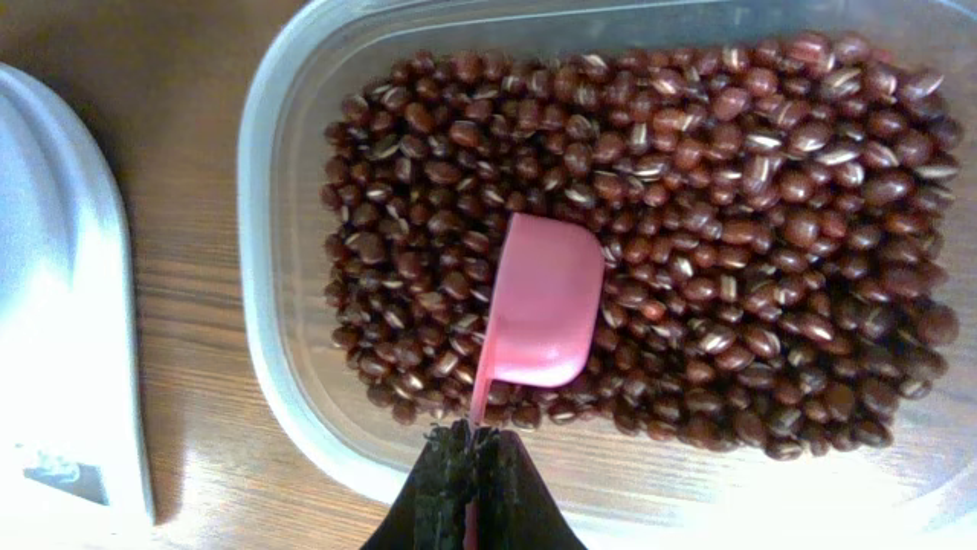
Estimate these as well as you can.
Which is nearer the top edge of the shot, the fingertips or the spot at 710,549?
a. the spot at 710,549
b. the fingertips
b
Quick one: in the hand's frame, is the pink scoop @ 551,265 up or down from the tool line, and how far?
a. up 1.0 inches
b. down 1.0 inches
a
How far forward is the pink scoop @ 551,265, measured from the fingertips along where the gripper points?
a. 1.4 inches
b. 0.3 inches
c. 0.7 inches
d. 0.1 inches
a
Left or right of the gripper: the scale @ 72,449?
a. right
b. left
b
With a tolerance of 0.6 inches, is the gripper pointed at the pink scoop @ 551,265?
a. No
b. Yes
a
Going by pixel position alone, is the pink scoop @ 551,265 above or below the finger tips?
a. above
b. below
a
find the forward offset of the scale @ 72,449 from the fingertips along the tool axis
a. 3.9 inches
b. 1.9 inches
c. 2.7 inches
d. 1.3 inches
a
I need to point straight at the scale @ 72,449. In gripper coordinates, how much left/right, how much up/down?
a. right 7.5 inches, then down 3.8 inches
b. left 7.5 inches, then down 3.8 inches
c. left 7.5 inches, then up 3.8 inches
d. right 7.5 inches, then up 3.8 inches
b
